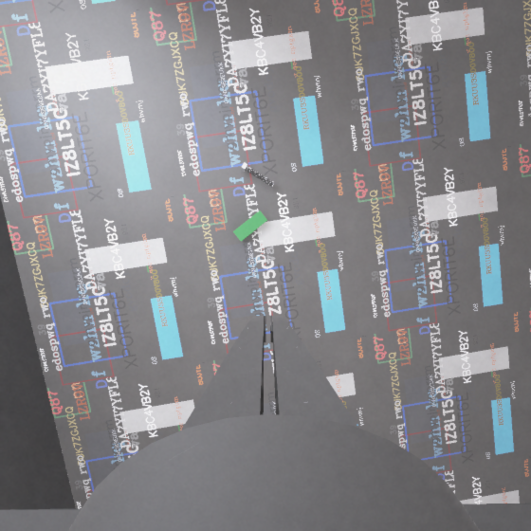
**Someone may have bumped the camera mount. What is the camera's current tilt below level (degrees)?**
85°

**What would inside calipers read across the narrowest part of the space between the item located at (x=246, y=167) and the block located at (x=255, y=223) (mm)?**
37 millimetres

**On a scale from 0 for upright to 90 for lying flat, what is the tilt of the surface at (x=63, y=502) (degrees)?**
0°

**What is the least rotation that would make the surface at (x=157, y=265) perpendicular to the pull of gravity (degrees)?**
0°

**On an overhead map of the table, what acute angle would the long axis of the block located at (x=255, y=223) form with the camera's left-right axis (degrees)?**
38°

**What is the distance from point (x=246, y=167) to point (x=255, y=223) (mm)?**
79 millimetres

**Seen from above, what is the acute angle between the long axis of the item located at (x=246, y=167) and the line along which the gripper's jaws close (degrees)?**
32°

